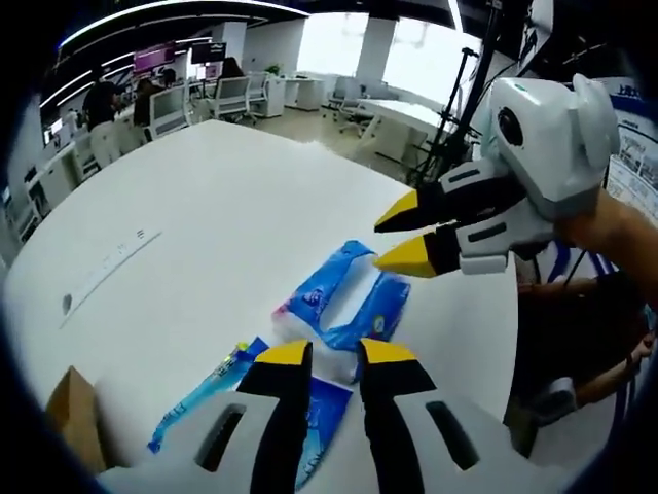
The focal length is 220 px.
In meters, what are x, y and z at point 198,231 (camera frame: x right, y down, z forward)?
(-0.212, -0.021, 0.288)

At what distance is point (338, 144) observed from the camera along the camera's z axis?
8.733ft

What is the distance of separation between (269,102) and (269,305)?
13.303ft

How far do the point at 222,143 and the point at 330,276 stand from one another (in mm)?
565

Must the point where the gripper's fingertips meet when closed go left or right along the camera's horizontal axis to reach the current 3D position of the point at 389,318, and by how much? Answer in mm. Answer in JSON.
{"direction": "right", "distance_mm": 53}

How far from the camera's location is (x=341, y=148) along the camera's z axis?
2.577m

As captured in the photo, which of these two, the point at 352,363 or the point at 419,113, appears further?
the point at 419,113

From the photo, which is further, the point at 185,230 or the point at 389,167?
the point at 389,167

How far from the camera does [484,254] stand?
4.29 inches

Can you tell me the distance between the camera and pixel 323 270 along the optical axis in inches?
8.34

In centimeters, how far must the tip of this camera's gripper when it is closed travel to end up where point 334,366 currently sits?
6.7

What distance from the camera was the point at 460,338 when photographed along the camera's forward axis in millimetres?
233

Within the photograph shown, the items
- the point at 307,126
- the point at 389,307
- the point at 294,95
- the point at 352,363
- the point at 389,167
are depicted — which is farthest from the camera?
the point at 294,95

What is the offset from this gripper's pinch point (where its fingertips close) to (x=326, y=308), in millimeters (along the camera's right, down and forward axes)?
(-6, 3, 54)

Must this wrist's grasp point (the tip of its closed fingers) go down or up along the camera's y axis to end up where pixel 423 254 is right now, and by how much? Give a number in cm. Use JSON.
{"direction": "up", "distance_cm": 4.4}

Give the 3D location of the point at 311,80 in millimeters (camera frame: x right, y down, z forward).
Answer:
(-512, -3320, 3477)

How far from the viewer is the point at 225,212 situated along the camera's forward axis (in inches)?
12.78

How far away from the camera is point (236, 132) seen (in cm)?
60.4

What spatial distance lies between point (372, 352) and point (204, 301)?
0.214 meters

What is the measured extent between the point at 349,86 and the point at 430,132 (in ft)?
7.738

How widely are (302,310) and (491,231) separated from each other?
0.515 ft

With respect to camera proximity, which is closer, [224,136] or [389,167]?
[224,136]

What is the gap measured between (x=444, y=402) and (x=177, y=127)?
106.23 inches

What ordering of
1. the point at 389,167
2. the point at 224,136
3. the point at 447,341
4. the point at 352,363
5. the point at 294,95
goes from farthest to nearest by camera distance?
1. the point at 294,95
2. the point at 389,167
3. the point at 224,136
4. the point at 447,341
5. the point at 352,363

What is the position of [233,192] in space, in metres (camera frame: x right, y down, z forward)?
(-0.190, -0.096, 0.366)

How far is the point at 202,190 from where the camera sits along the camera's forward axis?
35.8cm

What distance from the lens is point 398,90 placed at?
342.1 cm
